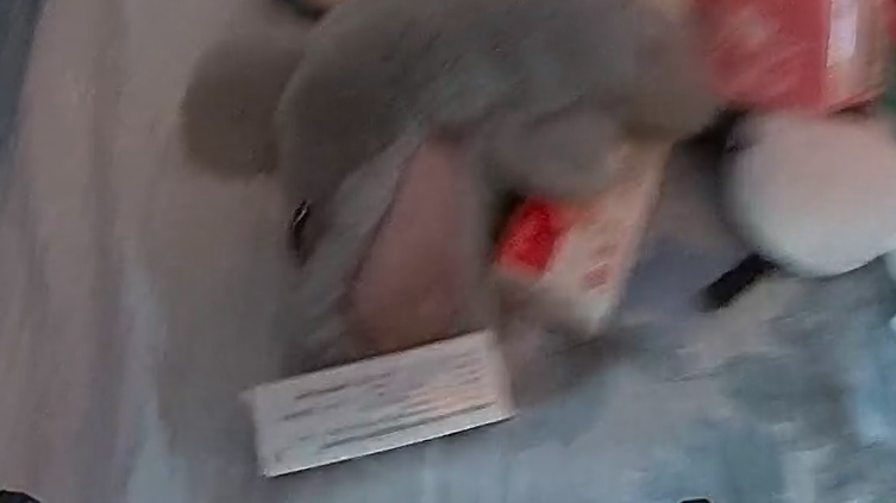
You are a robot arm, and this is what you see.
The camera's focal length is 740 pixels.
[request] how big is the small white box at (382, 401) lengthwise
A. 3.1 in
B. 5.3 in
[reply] A.
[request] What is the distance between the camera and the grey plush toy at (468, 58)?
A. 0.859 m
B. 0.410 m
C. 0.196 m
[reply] C.
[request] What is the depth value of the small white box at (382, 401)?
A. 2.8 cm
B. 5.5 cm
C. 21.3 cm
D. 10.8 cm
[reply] C.
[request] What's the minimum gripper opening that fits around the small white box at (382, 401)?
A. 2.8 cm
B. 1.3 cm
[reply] A.
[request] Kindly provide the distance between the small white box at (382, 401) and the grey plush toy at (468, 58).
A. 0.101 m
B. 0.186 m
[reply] A.
